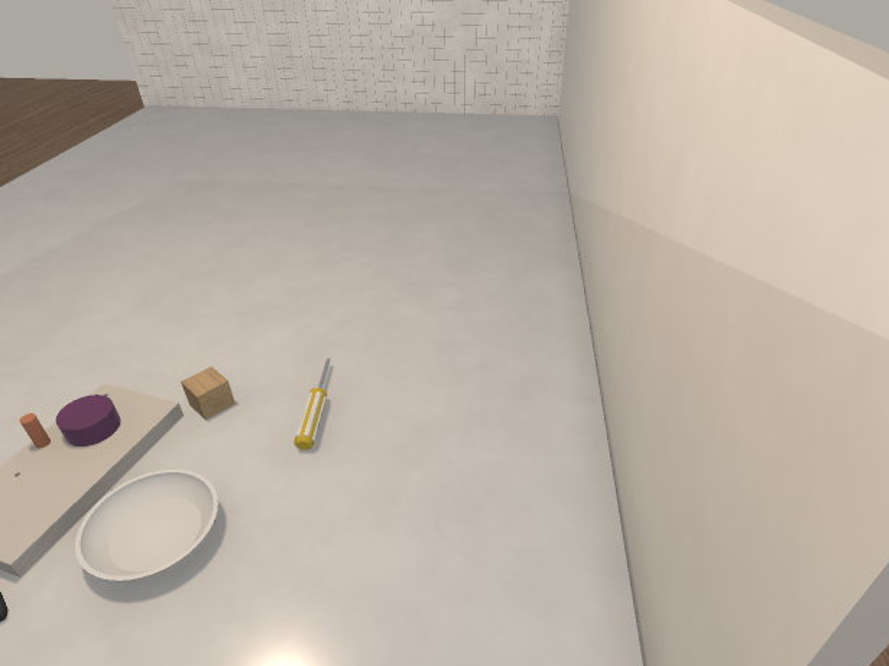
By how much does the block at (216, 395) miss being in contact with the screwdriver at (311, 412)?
around 8 cm
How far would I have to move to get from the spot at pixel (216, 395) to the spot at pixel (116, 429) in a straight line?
around 9 cm
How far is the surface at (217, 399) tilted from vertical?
around 0°
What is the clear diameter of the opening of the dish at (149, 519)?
around 10 cm
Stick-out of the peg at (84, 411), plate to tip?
around 2 cm
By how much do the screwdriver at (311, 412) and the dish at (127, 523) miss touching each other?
around 8 cm
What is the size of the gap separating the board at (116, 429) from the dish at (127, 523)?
around 2 cm
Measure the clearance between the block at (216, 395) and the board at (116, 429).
around 1 cm
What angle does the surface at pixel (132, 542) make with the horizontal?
around 0°
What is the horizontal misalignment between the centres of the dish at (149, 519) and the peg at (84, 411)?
around 15 cm
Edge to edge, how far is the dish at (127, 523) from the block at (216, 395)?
around 8 cm
